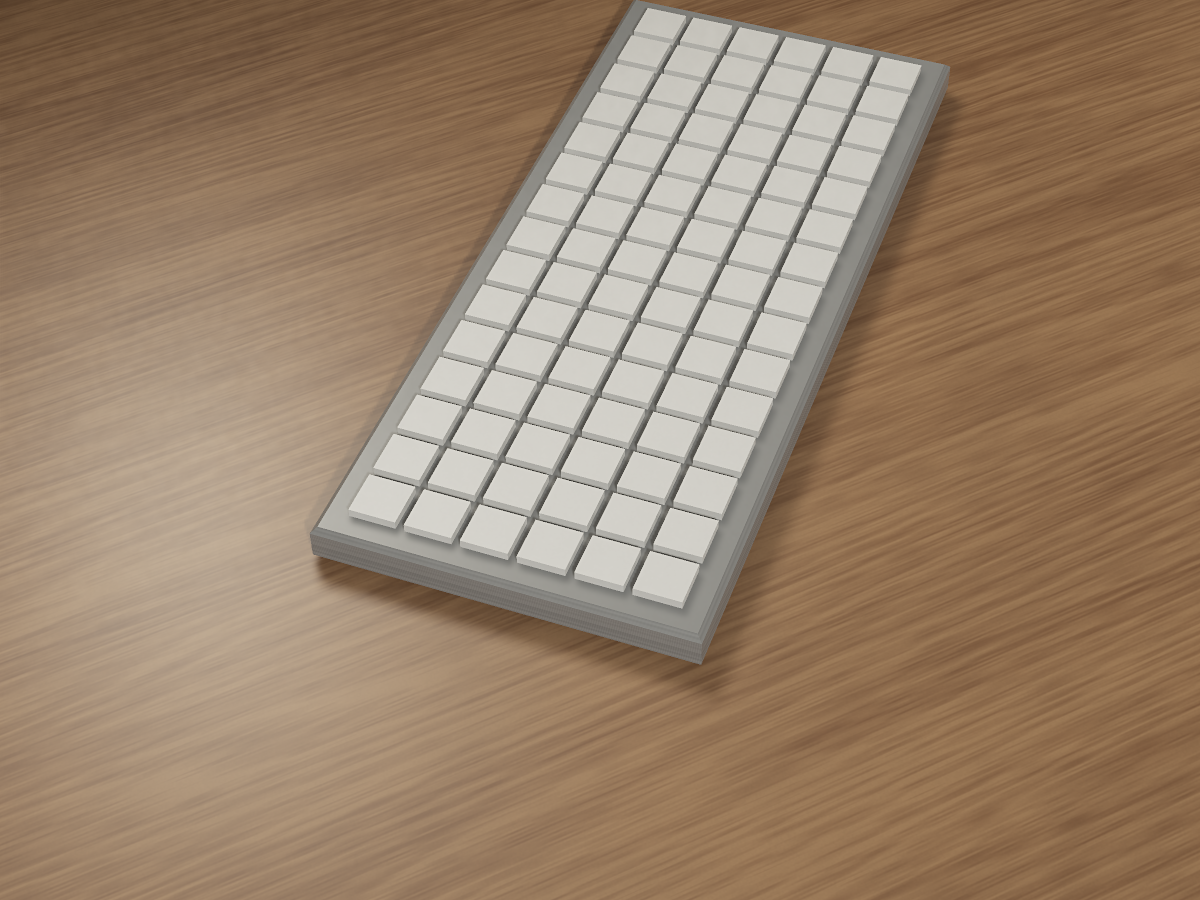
Farther one, the keyboard seen at (642,332) or the spot at pixel (1002,46)?
(a) the keyboard seen at (642,332)
(b) the spot at pixel (1002,46)
(b)

Compute the depth of the spot at pixel (837,50) in camera coordinates.
(a) 86.8 cm
(b) 151.1 cm
(a)

What is the depth value of the spot at pixel (591,506)?
(a) 125.4 cm
(b) 70.7 cm
(b)

